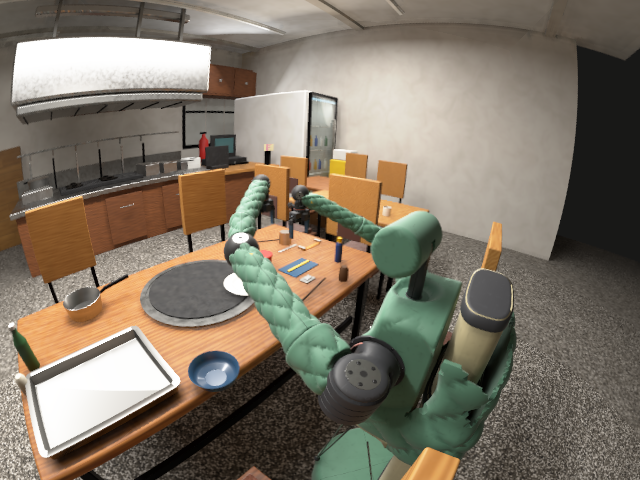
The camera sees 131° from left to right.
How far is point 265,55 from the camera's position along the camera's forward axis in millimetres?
6135

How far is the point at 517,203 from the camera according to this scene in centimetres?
393.7

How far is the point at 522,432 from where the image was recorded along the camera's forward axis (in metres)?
1.177

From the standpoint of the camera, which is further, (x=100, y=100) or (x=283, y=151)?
(x=283, y=151)

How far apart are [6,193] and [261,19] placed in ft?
19.676

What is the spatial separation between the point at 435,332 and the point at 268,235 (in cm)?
176.1

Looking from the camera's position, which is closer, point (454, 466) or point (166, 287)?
point (454, 466)

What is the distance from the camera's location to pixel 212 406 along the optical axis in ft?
4.760

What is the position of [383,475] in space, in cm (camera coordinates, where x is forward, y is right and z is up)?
(79.6, 24.6, -91.1)

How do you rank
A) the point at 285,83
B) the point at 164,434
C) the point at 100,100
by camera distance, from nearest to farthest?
the point at 164,434 → the point at 100,100 → the point at 285,83

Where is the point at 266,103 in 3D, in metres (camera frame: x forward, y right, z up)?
(5.098, -1.073, 2.737)

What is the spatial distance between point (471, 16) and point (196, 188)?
4909 millimetres

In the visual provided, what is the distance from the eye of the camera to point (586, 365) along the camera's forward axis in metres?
1.561

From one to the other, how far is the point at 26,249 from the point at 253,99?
4978 millimetres

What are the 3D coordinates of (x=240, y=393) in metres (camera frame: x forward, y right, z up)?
(1.584, -0.516, -0.997)

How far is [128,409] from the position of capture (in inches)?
23.52

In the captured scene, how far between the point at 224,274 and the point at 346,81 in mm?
5178

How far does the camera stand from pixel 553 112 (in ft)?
10.162

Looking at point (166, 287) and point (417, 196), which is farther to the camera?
point (417, 196)

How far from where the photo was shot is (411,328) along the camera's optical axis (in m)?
0.536

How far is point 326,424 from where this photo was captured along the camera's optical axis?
1.414 metres

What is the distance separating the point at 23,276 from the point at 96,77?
2912mm

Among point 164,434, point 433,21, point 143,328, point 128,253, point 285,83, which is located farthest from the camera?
point 285,83
